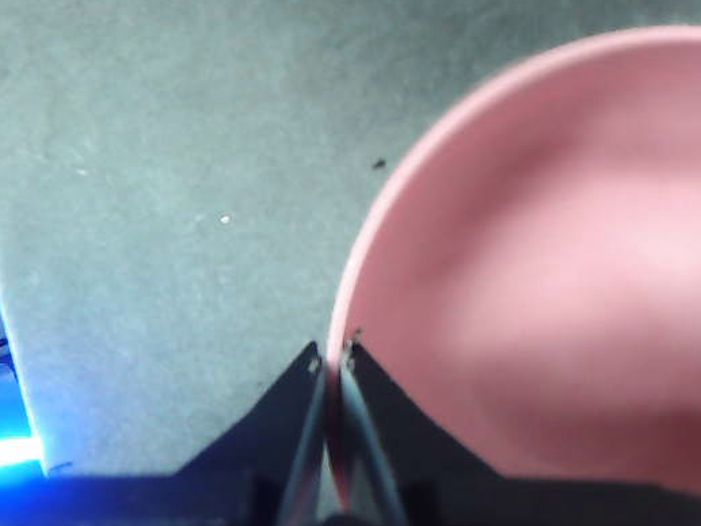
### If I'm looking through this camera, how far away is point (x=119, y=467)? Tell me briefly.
It's about 219 mm away.

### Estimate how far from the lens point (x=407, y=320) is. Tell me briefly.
It's about 160 mm away.

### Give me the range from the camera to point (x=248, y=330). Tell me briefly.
I'd say 222 mm.

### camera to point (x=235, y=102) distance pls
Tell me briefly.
Approximately 234 mm.

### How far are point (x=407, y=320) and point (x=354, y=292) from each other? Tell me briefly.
It comes to 33 mm.

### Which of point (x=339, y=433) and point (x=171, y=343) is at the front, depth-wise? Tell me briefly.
Point (x=339, y=433), by the look of it.

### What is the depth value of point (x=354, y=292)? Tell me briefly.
Roughly 131 mm.

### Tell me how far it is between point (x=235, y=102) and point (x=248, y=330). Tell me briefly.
Best guess: 88 mm.

